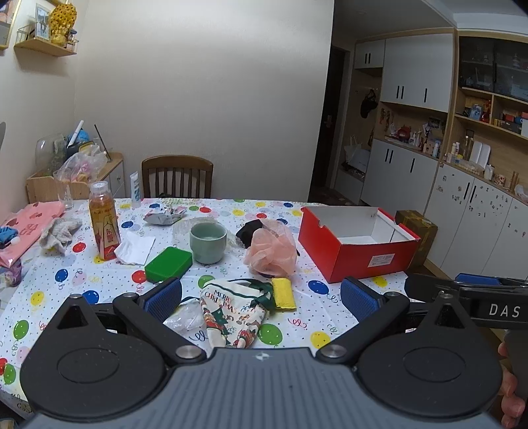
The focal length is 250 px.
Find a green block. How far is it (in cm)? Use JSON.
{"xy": [168, 263], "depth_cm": 50.8}
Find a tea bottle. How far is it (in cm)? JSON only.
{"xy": [104, 224], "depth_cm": 48.4}
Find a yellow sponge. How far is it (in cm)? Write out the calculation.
Pixel: (283, 293)
Opposite edges: (273, 296), (293, 292)
Size in pixels = sqrt((293 - 273)**2 + (296 - 292)**2) = 20 px
True size ~ 4.2 cm
Depth = focal length * true size / size in pixels = 250 * 4.2 / 20 = 52.5 cm
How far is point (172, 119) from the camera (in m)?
1.32
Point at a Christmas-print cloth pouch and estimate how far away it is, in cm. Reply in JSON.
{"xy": [231, 313], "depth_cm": 43.4}
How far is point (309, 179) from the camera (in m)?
1.76
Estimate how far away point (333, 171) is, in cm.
344.3
